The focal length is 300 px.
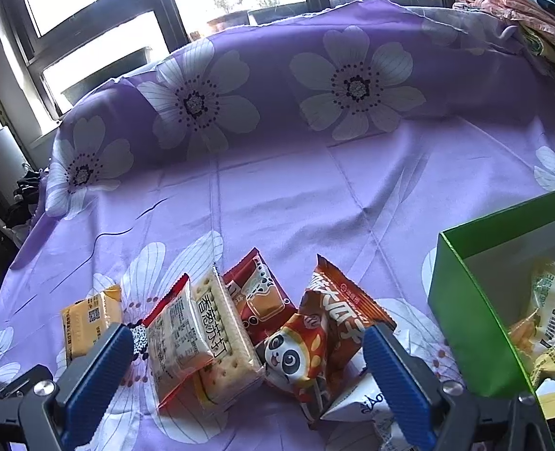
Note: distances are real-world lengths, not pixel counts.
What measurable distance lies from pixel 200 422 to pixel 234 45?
55.5cm

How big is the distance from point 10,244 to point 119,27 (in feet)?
3.406

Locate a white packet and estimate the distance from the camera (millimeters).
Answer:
(375, 417), 122 millimeters

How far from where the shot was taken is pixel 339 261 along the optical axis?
260 millimetres

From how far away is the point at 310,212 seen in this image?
0.318 metres

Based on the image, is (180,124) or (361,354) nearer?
(361,354)

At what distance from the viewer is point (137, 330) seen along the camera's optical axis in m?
0.250

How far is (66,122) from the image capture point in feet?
1.706

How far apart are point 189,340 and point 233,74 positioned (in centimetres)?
46.1

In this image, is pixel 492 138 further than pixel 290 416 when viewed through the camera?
Yes

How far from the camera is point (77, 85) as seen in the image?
3.241 feet

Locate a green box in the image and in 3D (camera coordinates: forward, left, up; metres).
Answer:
(472,315), at (0.136, -0.112, -0.048)

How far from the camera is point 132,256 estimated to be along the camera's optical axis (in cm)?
33.1

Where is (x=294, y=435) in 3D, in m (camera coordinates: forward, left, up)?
(0.154, -0.014, -0.132)

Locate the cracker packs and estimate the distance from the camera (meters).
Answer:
(201, 344), 0.187 meters

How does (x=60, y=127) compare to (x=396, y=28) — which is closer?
(x=396, y=28)

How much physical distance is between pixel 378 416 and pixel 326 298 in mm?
75

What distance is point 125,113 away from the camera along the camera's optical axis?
50.0 cm

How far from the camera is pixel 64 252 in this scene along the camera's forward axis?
372 millimetres

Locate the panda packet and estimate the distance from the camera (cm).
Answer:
[308, 354], 16.3 cm

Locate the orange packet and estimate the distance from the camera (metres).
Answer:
(91, 321), 0.228 metres

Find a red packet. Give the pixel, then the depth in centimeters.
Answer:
[257,295], 21.9 centimeters

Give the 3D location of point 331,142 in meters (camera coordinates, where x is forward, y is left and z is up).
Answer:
(0.434, -0.082, 0.126)
